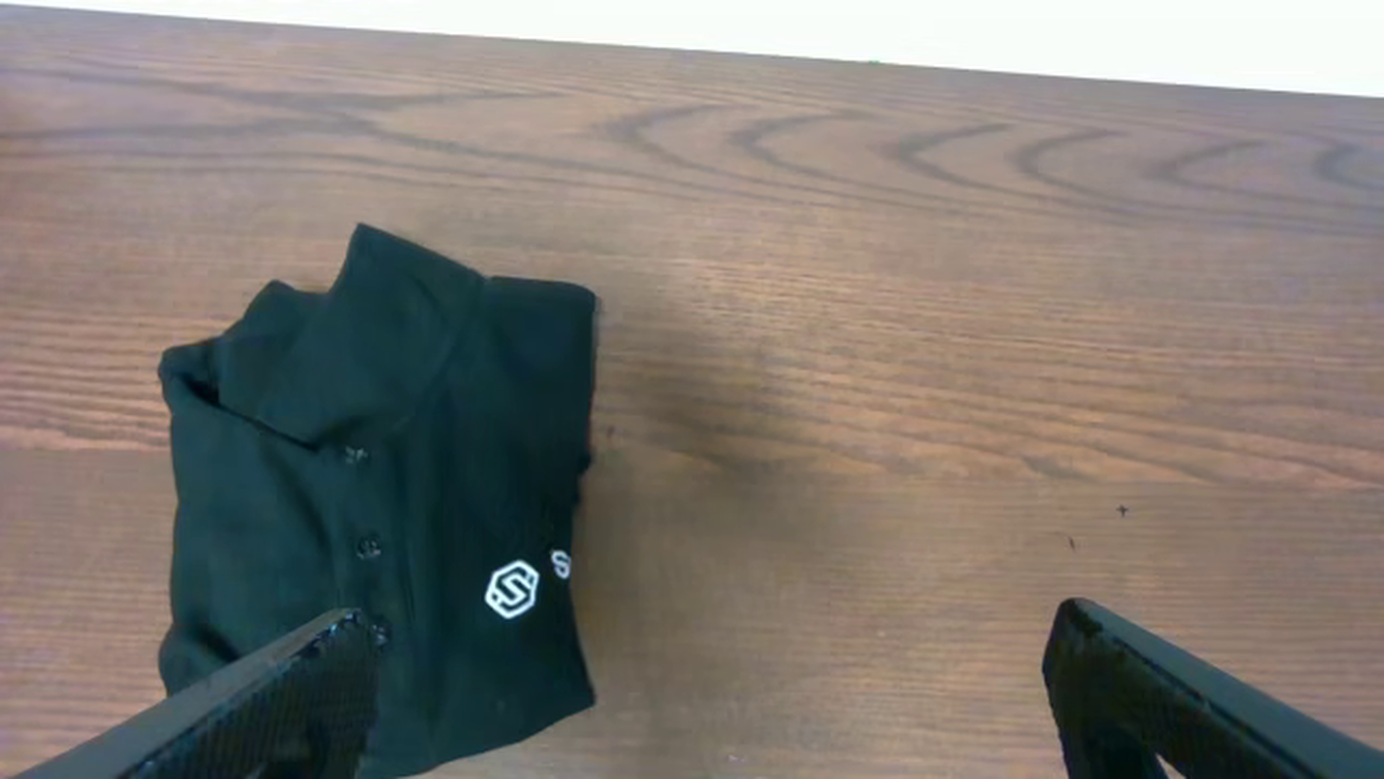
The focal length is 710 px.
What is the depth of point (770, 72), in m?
0.536
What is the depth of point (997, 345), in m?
0.423
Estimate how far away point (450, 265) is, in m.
0.372
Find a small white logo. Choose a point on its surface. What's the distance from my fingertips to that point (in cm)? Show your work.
Where the fingertips would meet: at (689, 640), depth ≈ 9.5 cm
Small white logo: at (513, 589), depth ≈ 29.5 cm
Ahead = object depth − fingertip depth = 29.5 − 9.5 = 20.0 cm
Right of the fingertips ≈ -7.6 cm
Down from the fingertips ≈ 4.9 cm
Total distance = √(ahead² + right² + down²) = √(20.0² + (-7.6)² + 4.9²) = 21.9 cm
